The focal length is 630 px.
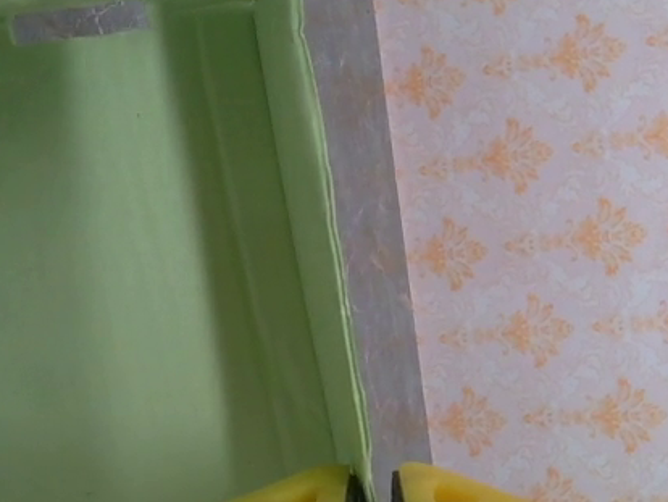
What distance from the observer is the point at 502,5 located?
496mm

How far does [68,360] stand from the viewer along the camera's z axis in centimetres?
11.1

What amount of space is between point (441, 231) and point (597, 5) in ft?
0.699

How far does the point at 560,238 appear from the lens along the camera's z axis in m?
0.490

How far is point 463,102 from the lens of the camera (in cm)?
51.1

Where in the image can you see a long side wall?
[313,278]

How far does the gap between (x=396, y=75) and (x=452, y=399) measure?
277 millimetres

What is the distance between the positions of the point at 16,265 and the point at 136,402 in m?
0.031

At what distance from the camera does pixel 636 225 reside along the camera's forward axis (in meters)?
0.470

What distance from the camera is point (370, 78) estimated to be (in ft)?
1.582

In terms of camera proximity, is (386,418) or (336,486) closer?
(336,486)

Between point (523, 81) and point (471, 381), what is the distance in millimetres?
249

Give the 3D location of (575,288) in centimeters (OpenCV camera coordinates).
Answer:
(19.2, 3.0, 48.9)

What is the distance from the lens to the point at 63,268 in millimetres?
110

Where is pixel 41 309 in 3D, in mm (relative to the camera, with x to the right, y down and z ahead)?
(-49, 10, 110)

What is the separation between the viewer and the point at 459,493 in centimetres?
8.0

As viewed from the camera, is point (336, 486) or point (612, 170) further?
point (612, 170)

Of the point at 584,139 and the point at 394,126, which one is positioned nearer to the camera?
the point at 584,139
